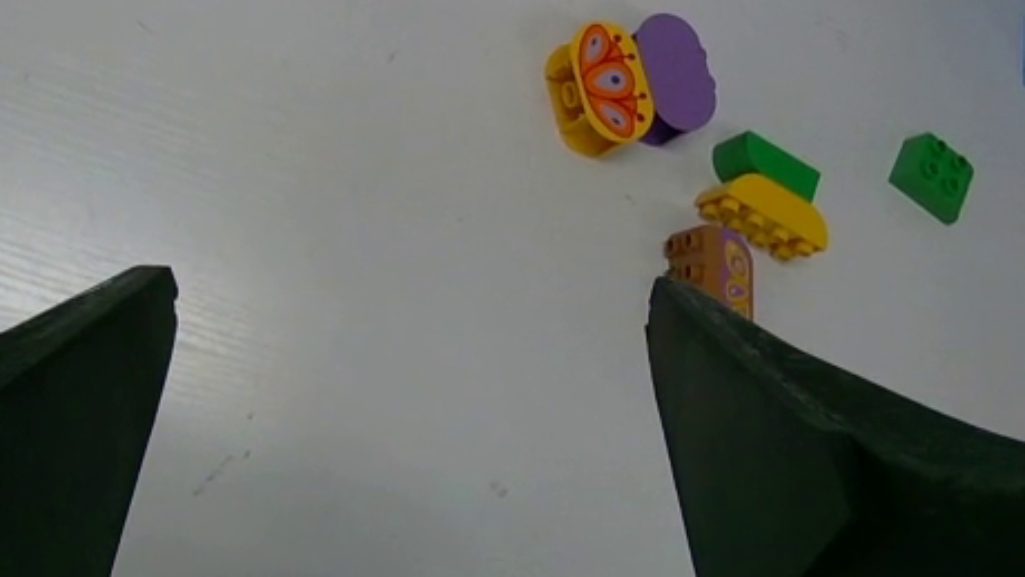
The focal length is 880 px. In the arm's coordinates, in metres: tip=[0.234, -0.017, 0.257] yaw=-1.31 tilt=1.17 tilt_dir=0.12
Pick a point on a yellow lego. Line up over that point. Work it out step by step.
Yellow lego: at (785, 226)
Spot straight below the gripper: (251, 373)
Gap right in the picture ≈ 0.258 m
Gap up in the picture ≈ 0.079 m
Picture right, in the arm's axes = (cos(yaw), sin(yaw)) = (cos(-1.31), sin(-1.31)) = (0.258, -0.966)
Picture up, in the arm's axes = (-sin(yaw), cos(yaw)) = (0.966, 0.258)
Move = gap right × picture right + gap up × picture up = 0.258 × (0.258, -0.966) + 0.079 × (0.966, 0.258) = (0.143, -0.229) m
Goal = tip + move = (0.234, -0.017) + (0.143, -0.229) = (0.377, -0.246) m
Distance to move = √(0.143² + (-0.229)²) = 0.270 m
Lined up before moving (within 0.02 m)? 0.270 ≥ 0.02, so no
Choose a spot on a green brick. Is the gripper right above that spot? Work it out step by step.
Green brick: at (740, 154)
Spot straight below the gripper: (251, 373)
Gap right in the picture ≈ 0.238 m
Gap up in the picture ≈ 0.116 m
Picture right, in the arm's axes = (cos(yaw), sin(yaw)) = (cos(-1.31), sin(-1.31)) = (0.258, -0.966)
Picture up, in the arm's axes = (-sin(yaw), cos(yaw)) = (0.966, 0.258)
Move = gap right × picture right + gap up × picture up = 0.238 × (0.258, -0.966) + 0.116 × (0.966, 0.258) = (0.173, -0.200) m
Goal = tip + move = (0.234, -0.017) + (0.173, -0.200) = (0.407, -0.217) m
Distance to move = √(0.173² + (-0.200)²) = 0.264 m
Lined up (within 0.02 m)? 0.264 ≥ 0.02, so no
